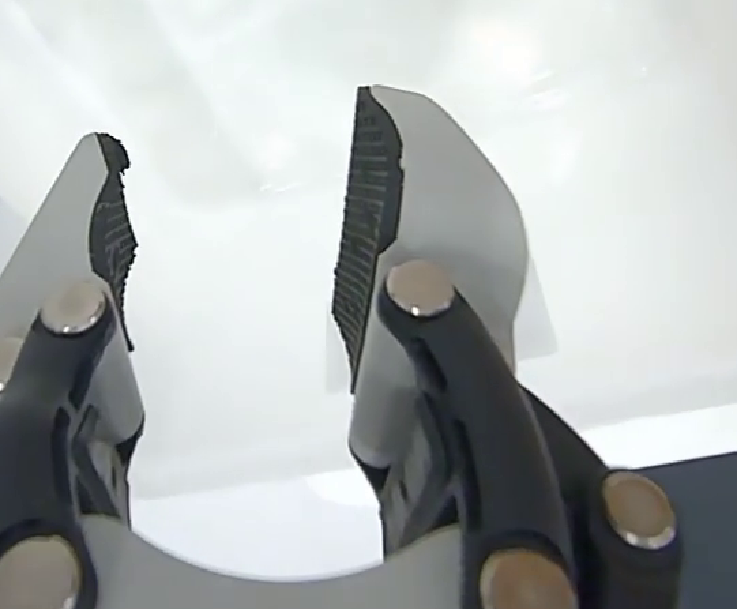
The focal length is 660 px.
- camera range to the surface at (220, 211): 24.1 cm.
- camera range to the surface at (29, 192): 22.8 cm.
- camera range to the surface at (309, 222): 24.7 cm.
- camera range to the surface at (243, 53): 18.6 cm.
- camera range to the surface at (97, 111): 20.0 cm.
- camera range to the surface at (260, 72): 19.1 cm.
